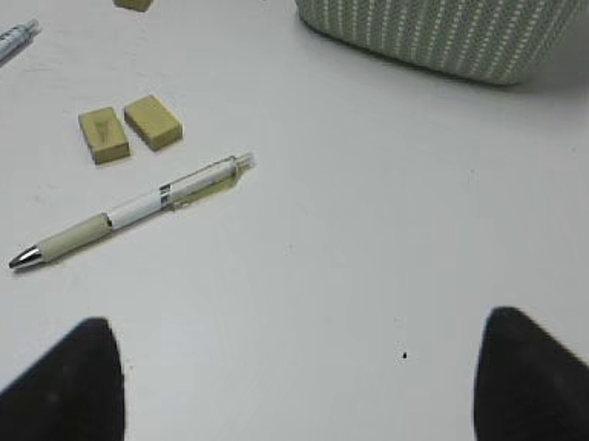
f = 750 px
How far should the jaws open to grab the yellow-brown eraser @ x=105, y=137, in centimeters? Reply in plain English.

The width across the yellow-brown eraser @ x=105, y=137 works out to 2.2 centimeters.

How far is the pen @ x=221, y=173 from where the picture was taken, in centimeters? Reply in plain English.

The pen @ x=221, y=173 sits 43.8 centimeters from the camera.

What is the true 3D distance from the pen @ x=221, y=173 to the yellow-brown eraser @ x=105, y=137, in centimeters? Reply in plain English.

The direct distance between the pen @ x=221, y=173 and the yellow-brown eraser @ x=105, y=137 works out to 7.1 centimeters.

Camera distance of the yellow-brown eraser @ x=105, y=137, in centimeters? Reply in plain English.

The yellow-brown eraser @ x=105, y=137 is at a depth of 43.9 centimeters.

